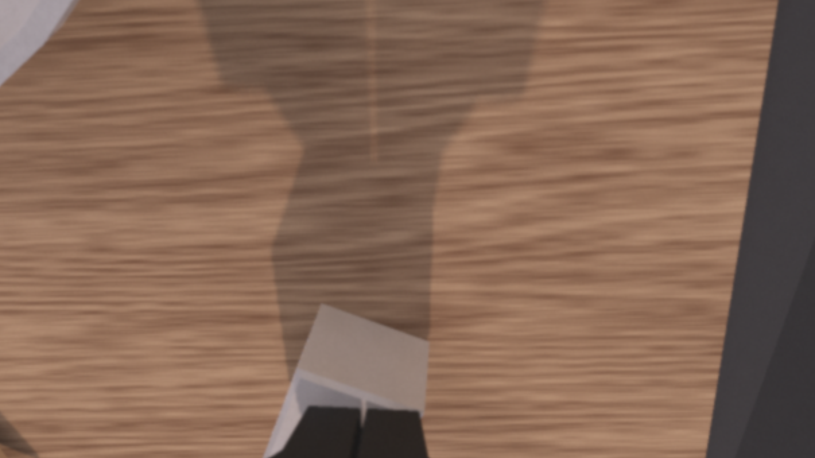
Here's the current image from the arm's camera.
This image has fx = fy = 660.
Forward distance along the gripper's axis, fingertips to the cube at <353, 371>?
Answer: About 0.007 m.
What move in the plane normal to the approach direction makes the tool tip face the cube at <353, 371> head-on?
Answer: 0.002 m left; 0.011 m up.
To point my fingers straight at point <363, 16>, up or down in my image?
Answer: Up.
